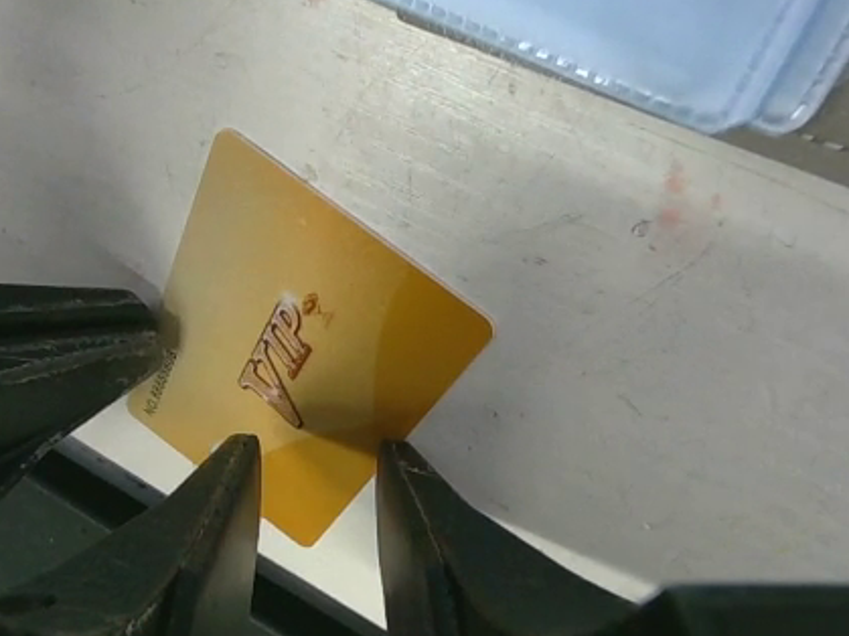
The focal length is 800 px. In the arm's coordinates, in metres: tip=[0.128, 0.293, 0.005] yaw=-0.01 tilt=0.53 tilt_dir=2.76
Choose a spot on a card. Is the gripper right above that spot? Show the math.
Card: at (319, 343)
Spot straight below the gripper: (334, 430)
Error right in the picture ≈ -0.003 m
Error up in the picture ≈ 0.020 m
Picture right, in the arm's axes = (cos(yaw), sin(yaw)) = (cos(-0.01), sin(-0.01)) = (1.000, -0.010)
Picture up, in the arm's axes = (-sin(yaw), cos(yaw)) = (0.010, 1.000)
Move = error right × picture right + error up × picture up = -0.003 × (1.000, -0.010) + 0.020 × (0.010, 1.000) = (-0.003, 0.020) m
New position = tip + move = (0.128, 0.293) + (-0.003, 0.020) = (0.125, 0.313) m
Length of the move = √((-0.003)² + 0.020²) = 0.02022 m
Lined up (within 0.02 m)? 0.02022 ≥ 0.02, so no
